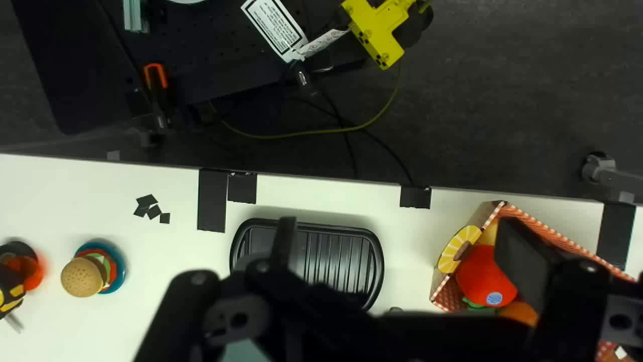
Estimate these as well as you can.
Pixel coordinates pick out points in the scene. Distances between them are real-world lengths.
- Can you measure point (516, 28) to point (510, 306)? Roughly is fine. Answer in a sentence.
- The estimated distance from point (510, 306) to point (516, 28) is 44 inches.
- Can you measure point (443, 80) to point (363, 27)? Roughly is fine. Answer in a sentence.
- The estimated distance from point (363, 27) to point (443, 80) is 37 inches.
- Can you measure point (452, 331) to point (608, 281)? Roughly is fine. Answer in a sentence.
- The estimated distance from point (608, 281) to point (452, 331) is 2 inches.
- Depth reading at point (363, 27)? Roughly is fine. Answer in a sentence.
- The distance from the camera to point (363, 27) is 19 inches.
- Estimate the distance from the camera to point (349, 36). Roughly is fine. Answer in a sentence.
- The camera is separated from point (349, 36) by 21 inches.
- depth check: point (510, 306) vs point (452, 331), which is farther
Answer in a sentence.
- From the camera's viewpoint, the farther of point (510, 306) and point (452, 331) is point (510, 306).
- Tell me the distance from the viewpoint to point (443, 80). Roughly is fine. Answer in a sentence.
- Seen from the camera, point (443, 80) lies at a depth of 53 inches.
